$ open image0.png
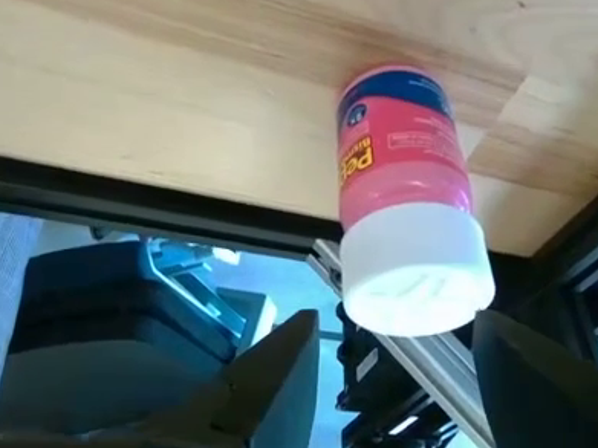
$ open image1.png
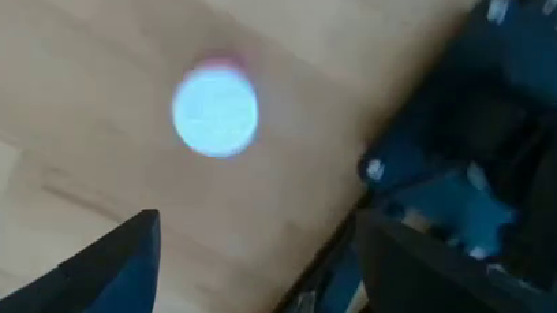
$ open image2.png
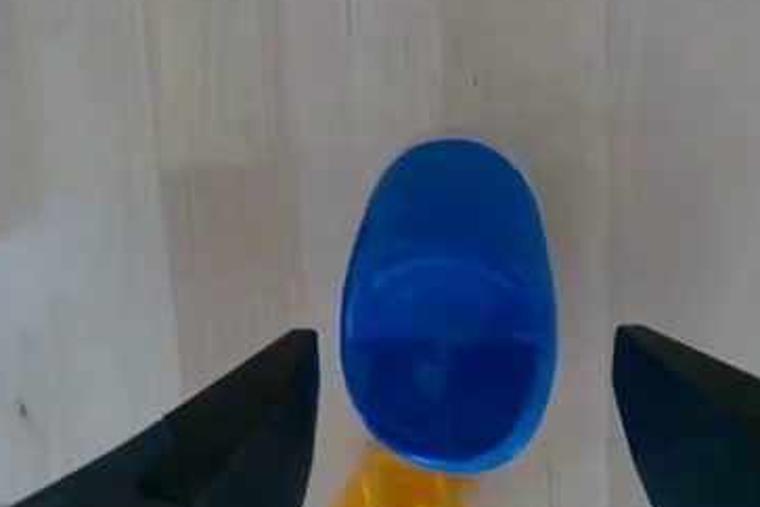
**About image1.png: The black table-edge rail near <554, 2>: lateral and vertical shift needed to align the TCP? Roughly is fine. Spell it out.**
right sixteen centimetres, then up five centimetres

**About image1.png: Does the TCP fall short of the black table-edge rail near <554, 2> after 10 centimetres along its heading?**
yes

